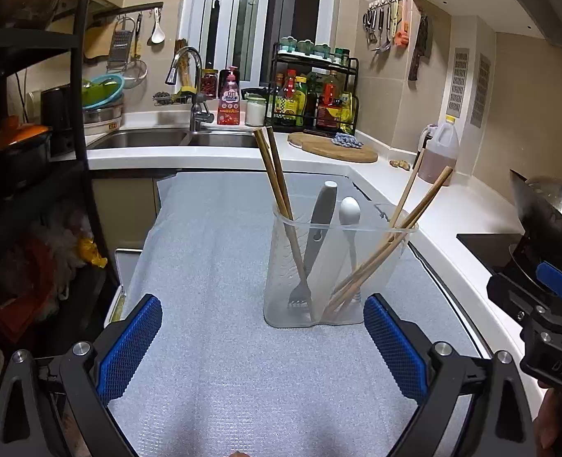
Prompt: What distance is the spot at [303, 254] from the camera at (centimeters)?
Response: 23.7 cm

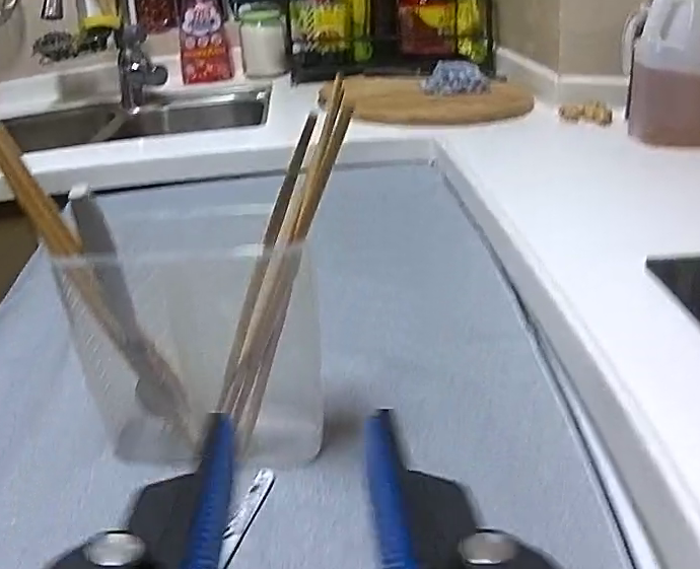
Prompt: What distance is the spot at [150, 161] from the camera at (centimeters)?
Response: 80.0 cm

